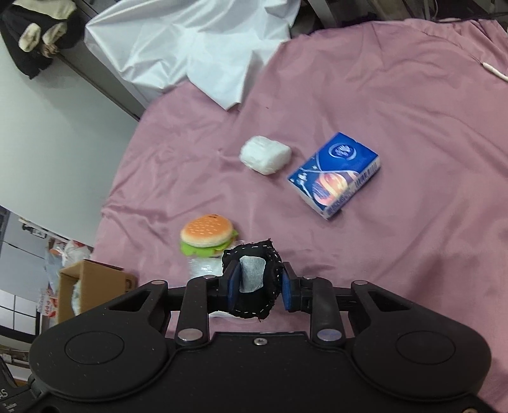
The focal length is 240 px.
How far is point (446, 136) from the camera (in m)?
0.173
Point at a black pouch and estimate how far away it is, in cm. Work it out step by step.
Position in the image: (254, 285)
Edges: (249, 243), (259, 319)
Apparent span = sqrt((259 - 249)^2 + (319 - 243)^2) = 77 px
True span: about 4.6 cm
Distance = focal length * true span / apparent span = 240 * 4.6 / 77 = 14.3 cm
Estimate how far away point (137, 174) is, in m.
0.435
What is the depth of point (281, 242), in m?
0.220
